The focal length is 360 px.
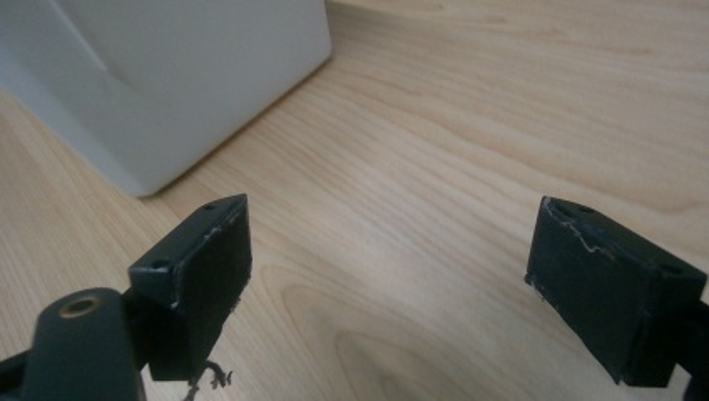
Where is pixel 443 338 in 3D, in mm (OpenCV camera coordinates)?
(31, 48, 126)

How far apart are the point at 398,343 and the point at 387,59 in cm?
17.9

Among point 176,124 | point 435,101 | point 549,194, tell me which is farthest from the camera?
point 435,101

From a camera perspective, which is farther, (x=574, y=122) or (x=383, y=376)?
(x=574, y=122)

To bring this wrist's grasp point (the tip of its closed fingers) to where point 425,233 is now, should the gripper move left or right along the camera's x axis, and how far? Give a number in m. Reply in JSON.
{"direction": "right", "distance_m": 0.021}

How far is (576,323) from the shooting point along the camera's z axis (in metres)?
0.080

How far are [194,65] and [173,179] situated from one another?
2.33 inches

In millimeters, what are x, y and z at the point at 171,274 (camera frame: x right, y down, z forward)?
(-32, 13, 63)

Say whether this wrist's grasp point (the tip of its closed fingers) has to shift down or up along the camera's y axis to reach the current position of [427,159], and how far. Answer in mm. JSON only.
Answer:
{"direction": "up", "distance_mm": 26}

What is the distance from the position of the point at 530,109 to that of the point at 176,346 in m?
0.188

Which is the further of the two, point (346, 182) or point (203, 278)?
point (346, 182)

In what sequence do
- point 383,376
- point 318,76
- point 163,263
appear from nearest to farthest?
point 163,263 → point 383,376 → point 318,76

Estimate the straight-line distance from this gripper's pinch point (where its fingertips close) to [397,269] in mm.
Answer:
39

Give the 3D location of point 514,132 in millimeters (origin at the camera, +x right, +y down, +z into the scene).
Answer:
(79, -33, 180)

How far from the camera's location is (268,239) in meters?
0.163

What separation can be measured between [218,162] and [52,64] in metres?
0.083

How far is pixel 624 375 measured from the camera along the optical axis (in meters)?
0.068

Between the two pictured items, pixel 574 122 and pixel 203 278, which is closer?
pixel 203 278

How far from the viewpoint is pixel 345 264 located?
0.490ft

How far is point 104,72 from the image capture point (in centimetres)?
14.3

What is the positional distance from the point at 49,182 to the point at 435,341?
0.763 ft

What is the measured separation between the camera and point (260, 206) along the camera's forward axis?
0.578 feet

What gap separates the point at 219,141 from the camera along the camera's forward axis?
0.200 metres

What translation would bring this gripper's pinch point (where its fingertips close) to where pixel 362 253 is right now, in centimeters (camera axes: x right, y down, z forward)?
(-0.5, 1.6, 3.9)

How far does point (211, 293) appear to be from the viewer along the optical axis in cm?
7.6

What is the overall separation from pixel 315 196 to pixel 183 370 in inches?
4.38

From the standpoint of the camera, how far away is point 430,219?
0.156 metres
